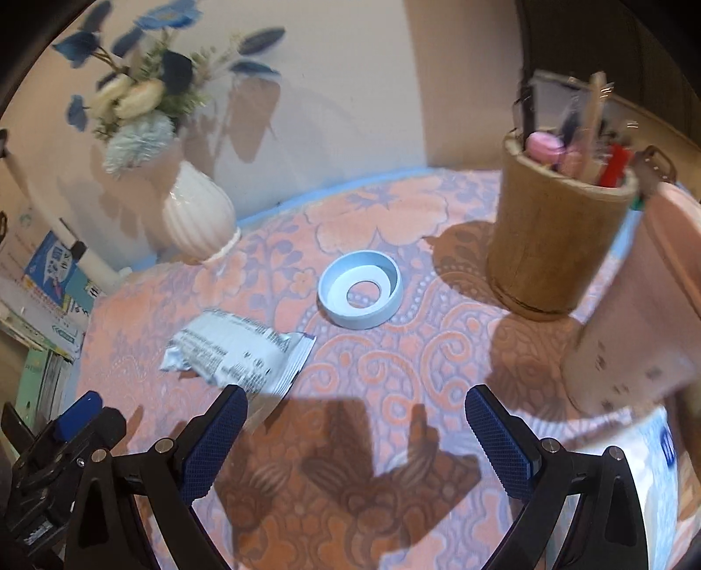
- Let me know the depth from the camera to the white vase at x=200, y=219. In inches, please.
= 10.3
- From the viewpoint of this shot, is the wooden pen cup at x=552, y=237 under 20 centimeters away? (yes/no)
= yes
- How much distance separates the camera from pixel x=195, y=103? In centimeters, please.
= 18.5
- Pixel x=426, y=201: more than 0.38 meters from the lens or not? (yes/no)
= no
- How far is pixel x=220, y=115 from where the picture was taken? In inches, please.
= 9.7
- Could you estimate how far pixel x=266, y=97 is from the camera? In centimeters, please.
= 24.0
